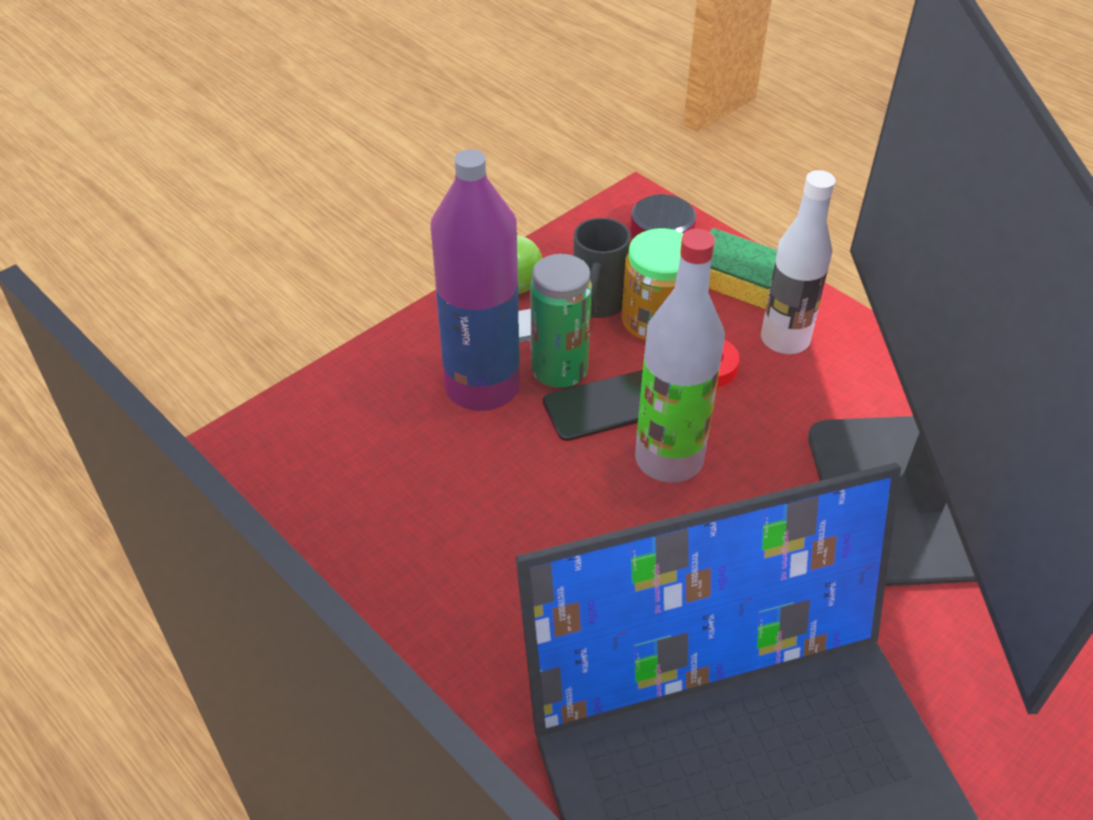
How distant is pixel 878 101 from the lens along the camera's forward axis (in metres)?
3.346

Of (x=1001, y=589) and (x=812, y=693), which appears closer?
(x=1001, y=589)

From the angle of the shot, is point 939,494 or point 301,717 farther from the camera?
point 939,494

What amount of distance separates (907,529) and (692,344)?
310mm

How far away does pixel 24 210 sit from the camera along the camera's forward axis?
2.967m

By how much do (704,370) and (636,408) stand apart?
193 millimetres

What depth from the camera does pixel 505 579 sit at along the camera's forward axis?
43.85 inches

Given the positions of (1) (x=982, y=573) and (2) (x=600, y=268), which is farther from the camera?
(2) (x=600, y=268)

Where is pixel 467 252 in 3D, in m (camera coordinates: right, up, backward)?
(-0.078, 0.155, -1.100)

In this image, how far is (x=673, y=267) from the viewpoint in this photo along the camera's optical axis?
4.159 feet

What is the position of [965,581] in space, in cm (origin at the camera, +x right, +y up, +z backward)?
(41.9, -17.1, -111.0)

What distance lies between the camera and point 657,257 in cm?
128.0

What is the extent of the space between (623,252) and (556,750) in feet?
1.956

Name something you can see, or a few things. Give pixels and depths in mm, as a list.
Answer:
- bottle [800,271]: 1242 mm
- monitor [982,341]: 969 mm

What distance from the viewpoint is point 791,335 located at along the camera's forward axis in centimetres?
131.3

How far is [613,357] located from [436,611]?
40.1 cm

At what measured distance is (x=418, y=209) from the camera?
9.768ft

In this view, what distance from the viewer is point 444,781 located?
723 mm
